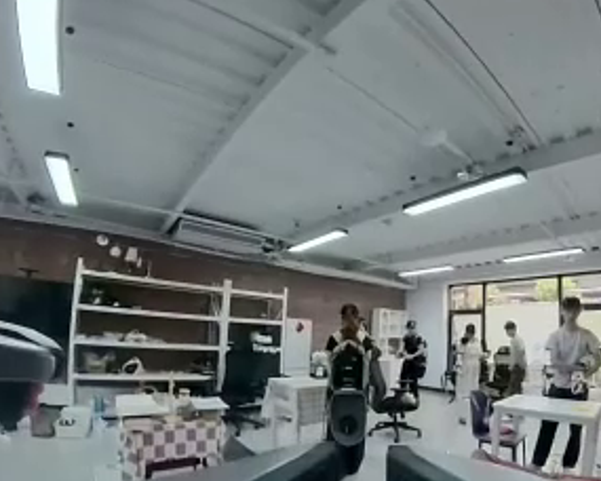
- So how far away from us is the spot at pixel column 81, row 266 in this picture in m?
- 3.82 m.
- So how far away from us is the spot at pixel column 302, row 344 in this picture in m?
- 5.42 m.
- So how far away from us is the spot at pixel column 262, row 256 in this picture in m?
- 5.68 m.
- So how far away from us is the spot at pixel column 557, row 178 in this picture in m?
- 2.62 m.
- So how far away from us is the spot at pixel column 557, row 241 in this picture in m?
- 3.78 m.
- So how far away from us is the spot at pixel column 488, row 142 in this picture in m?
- 2.39 m.
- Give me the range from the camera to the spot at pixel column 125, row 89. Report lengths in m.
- 2.27 m.
